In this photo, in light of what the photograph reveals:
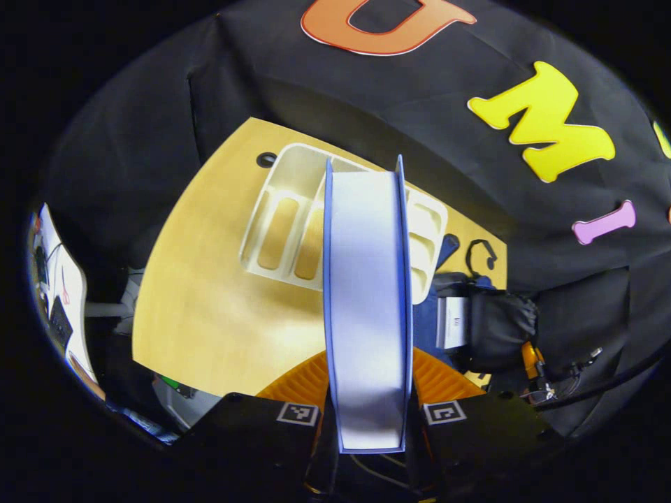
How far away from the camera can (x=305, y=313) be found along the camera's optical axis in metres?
0.44

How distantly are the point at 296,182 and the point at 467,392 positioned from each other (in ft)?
1.51

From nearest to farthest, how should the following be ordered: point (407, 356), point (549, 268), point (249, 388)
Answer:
point (407, 356) < point (249, 388) < point (549, 268)

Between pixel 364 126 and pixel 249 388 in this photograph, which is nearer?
pixel 249 388

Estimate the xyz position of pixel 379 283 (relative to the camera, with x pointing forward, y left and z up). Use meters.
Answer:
(0.099, -0.020, -0.017)

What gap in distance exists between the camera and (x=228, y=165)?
0.46 meters

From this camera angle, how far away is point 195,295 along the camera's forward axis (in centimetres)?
37.3

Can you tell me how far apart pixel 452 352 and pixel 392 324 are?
603 mm

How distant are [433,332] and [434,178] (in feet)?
1.64

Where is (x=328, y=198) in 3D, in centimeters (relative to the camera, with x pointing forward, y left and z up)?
(10.9, 0.4, 3.0)

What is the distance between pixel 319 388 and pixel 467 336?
0.61 metres

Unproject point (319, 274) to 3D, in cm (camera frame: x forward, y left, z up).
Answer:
(46.0, 3.5, -5.5)

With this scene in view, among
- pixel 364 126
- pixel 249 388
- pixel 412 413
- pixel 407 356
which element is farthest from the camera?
pixel 364 126

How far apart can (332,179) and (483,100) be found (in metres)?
0.43

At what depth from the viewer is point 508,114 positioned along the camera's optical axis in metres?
0.26

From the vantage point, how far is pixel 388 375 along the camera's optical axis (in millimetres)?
89

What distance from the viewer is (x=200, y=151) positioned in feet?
2.17

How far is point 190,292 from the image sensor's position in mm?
369

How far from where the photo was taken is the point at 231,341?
37.5 centimetres

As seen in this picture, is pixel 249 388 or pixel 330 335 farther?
pixel 249 388

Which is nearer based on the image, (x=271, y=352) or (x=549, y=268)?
(x=271, y=352)

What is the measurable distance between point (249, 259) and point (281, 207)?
0.14 meters

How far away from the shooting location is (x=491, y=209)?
591mm
